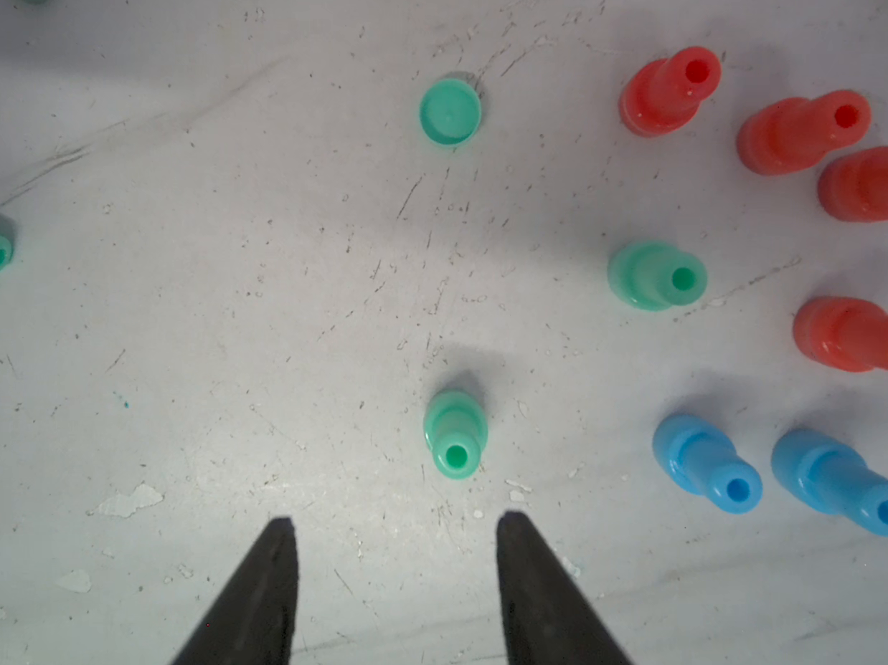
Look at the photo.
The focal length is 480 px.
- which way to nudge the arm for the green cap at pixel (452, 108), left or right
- right
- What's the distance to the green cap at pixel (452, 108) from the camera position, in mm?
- approx. 209 millimeters
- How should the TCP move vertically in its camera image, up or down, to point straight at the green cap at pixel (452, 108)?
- up
